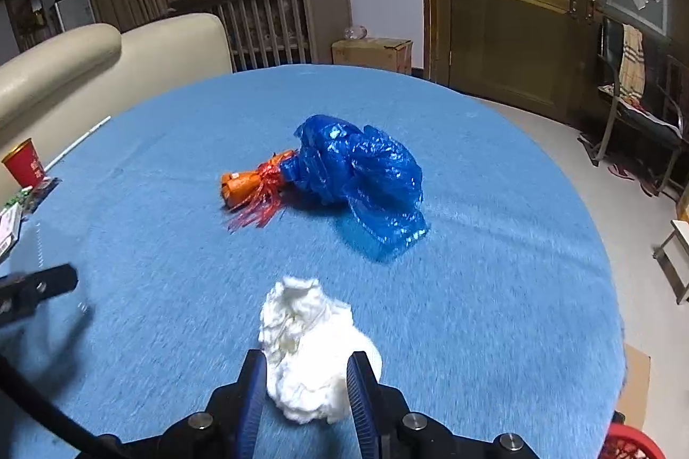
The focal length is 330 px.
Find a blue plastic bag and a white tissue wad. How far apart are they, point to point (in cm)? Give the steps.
Blue plastic bag: at (365, 169), depth ≈ 20.5 cm
White tissue wad: at (308, 332), depth ≈ 13.4 cm
Difference across the image ≈ 10.0 cm
Depth difference = 20.5 - 13.4 = 7.1 cm
Total distance = √(difference across the image² + depth difference²) = √(10.0² + 7.1²) = 12.3 cm
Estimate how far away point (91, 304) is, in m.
0.21
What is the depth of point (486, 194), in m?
0.24
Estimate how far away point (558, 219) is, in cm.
21.3
